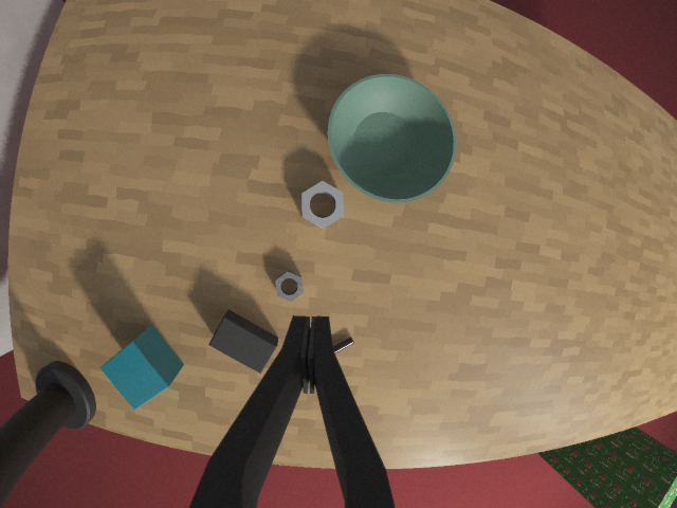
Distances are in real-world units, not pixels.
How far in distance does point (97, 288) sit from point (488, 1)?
1.924 feet

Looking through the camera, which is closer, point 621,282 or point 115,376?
point 115,376

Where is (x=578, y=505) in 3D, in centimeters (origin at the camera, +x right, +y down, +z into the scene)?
(152.5, 159.9, 139.3)

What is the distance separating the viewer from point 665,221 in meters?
0.41

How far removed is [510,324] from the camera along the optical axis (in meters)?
0.38

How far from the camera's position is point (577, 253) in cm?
38.5

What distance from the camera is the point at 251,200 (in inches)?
12.82

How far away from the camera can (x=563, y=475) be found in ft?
3.27

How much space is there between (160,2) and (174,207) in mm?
249

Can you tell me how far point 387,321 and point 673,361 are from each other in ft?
2.27

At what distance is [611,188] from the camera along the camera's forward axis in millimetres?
385

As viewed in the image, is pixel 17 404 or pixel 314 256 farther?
pixel 17 404

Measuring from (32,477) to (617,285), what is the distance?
2.25 metres

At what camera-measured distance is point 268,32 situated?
1.011 ft

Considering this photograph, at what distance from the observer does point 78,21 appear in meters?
0.27

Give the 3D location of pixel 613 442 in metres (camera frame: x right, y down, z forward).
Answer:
(0.985, 0.678, 0.824)
